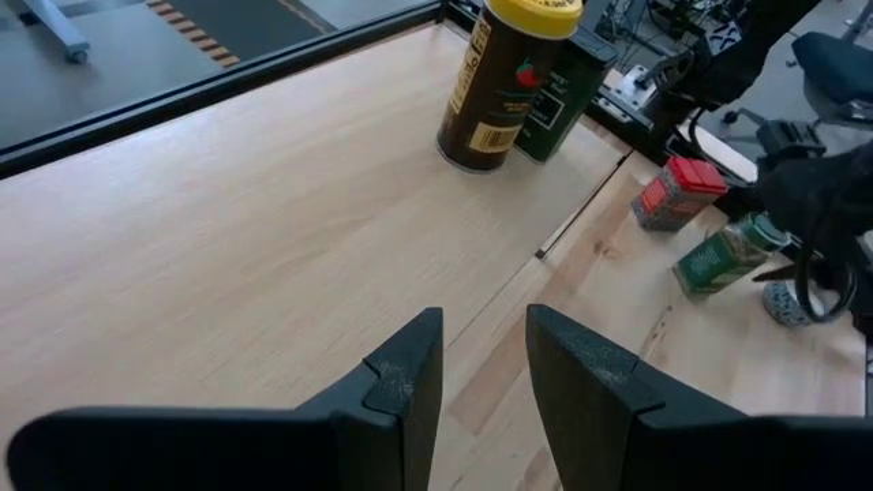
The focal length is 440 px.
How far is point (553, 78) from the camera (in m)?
0.274
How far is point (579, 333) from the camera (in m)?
0.085
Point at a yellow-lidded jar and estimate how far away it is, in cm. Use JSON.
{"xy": [505, 79], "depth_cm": 23.9}
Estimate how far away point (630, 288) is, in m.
0.476
